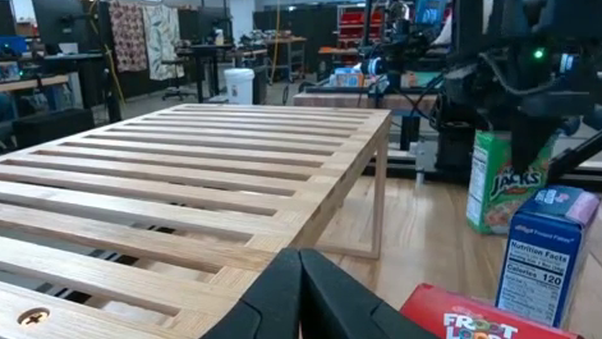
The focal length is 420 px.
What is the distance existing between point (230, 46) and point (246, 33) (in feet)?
0.716

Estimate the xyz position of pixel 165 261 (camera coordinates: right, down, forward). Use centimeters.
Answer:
(-5.0, 3.4, 14.6)

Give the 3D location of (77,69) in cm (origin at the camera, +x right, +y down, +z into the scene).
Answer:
(-177.7, -79.4, 318.7)

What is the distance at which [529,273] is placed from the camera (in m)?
0.308

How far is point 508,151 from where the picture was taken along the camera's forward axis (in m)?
0.542

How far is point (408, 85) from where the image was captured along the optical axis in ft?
6.021

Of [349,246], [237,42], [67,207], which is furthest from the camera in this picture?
[237,42]

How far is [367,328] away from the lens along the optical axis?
0.065 metres

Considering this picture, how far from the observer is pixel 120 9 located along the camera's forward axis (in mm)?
4290

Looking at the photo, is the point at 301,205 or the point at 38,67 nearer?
the point at 301,205

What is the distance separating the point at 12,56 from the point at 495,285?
11.302ft

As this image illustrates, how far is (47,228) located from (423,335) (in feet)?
0.527

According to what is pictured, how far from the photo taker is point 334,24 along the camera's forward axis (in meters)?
4.550

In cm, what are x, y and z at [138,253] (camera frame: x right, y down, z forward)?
(-6.1, 3.2, 15.0)

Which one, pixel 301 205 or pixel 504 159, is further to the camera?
pixel 504 159

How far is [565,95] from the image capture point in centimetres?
43.2

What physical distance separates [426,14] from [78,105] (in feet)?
9.053

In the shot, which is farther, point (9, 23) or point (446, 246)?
point (9, 23)

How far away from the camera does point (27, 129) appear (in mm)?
2641

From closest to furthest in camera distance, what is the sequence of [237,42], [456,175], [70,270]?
1. [70,270]
2. [456,175]
3. [237,42]

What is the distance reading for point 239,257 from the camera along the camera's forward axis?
146 millimetres

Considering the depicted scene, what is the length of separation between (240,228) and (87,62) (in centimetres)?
369.6
